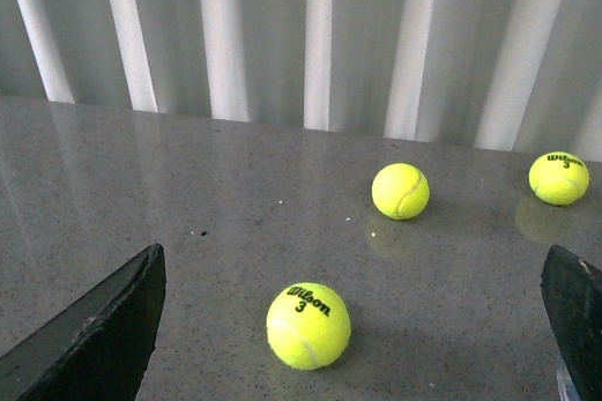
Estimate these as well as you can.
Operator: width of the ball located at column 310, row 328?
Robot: 66 mm
